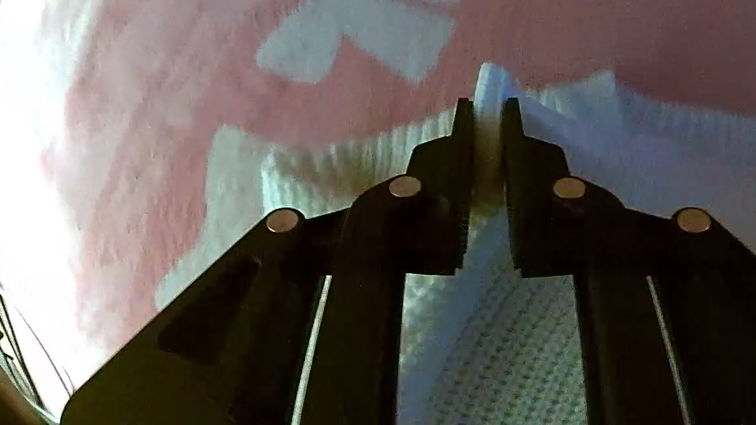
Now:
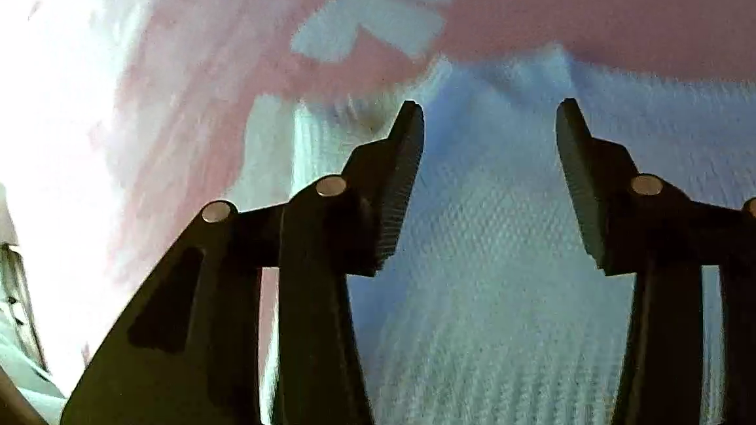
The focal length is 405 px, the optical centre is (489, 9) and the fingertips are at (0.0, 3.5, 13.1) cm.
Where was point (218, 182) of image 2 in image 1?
[178, 232]
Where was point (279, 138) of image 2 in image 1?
[245, 184]
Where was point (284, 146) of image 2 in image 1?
[251, 195]
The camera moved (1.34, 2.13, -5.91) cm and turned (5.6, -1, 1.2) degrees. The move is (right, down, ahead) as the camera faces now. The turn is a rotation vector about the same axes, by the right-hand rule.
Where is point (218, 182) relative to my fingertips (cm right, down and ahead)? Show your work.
In image 1: (178, 232)
Lens distortion: too large to triangulate
Estimated depth: about 17.9 cm
Right of the camera: about -15.7 cm
Down from the camera: about 9.9 cm
Offset = (right, down, depth) - fingertips = (-15.7, 9.9, 17.9) - (0.0, 3.5, 13.1) = (-15.7, 6.4, 4.8) cm
Between the fingers? no
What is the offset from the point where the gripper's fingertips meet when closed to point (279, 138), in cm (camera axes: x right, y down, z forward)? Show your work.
In image 1: (245, 184)
Lens distortion: too large to triangulate
Estimated depth: about 19.9 cm
Right of the camera: about -11.9 cm
Down from the camera: about 7.3 cm
Offset = (right, down, depth) - fingertips = (-11.9, 7.3, 19.9) - (0.0, 3.5, 13.1) = (-11.9, 3.8, 6.8) cm
Between the fingers? no
